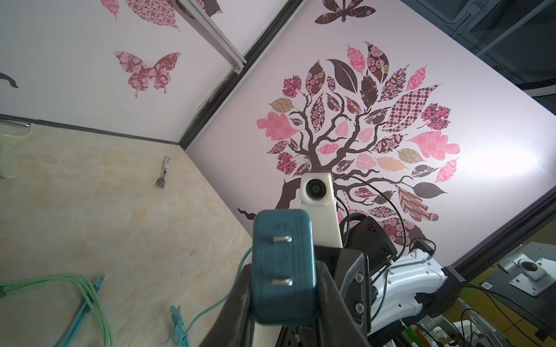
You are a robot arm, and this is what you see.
Query: What distance is the plug seen at (282, 270) from the camera at?
(1) 0.135 m (2) 0.078 m (3) 0.045 m
Result: 2
Query: Please tell me the depth of the spot at pixel (141, 70) as seen from the camera.
(1) 1.012 m (2) 1.780 m (3) 0.575 m
Result: 3
Query: What's the depth to the spot at pixel (309, 94)?
(1) 1.475 m (2) 0.759 m
Result: 2
Query: What distance separates the spot at pixel (156, 334) from the camera?
(1) 0.180 m (2) 0.325 m
Result: 2
Query: Please report the distance between the lens and the spot at pixel (65, 33).
(1) 0.415 m (2) 0.274 m
Result: 1
Query: Which of the spot at pixel (274, 214) and the spot at pixel (52, 86) is at the front, depth-wise?
(1) the spot at pixel (52, 86) (2) the spot at pixel (274, 214)
Result: 2
